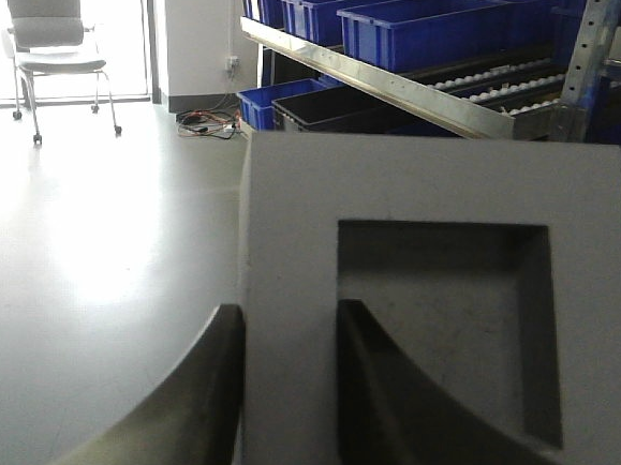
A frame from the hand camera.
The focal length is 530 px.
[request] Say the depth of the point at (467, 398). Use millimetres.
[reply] around 123 mm
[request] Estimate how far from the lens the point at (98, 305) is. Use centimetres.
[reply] around 176.7 cm
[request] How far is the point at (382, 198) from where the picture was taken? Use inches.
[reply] around 4.4 in
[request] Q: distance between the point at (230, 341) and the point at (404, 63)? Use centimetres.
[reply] around 166.1 cm
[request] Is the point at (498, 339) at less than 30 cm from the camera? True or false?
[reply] true
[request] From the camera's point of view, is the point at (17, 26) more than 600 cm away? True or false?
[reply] false
